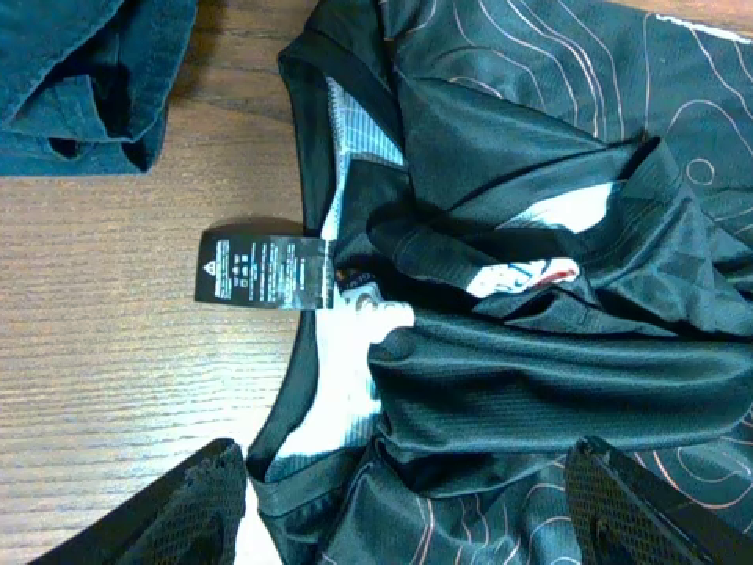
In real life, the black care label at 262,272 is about 5.5 centimeters long.
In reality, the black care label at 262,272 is 2.9 centimeters wide.
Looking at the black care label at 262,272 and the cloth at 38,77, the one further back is the black care label.
